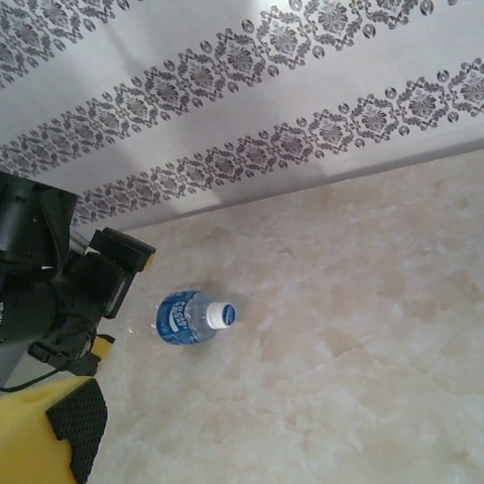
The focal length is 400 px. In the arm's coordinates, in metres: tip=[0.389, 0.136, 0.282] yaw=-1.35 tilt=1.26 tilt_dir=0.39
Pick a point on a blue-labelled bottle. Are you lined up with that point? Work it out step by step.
Blue-labelled bottle: at (189, 317)
Spot straight below the gripper: below the image
Offset right in the image ≈ -0.251 m
Offset up in the image ≈ 0.223 m
Image right, in the arm's axes = (cos(yaw), sin(yaw)) = (cos(-1.35), sin(-1.35)) = (0.219, -0.976)
Image up, in the arm's axes = (-sin(yaw), cos(yaw)) = (0.976, 0.219)
Move = offset right * image right + offset up * image up = -0.251 * (0.219, -0.976) + 0.223 * (0.976, 0.219) = (0.163, 0.294) m
New position = tip + move = (0.389, 0.136) + (0.163, 0.294) = (0.552, 0.430) m
Length of the move = sqrt(0.163^2 + 0.294^2) = 0.336 m
Lined up (within 0.02 m)? 0.336 >= 0.02, so no
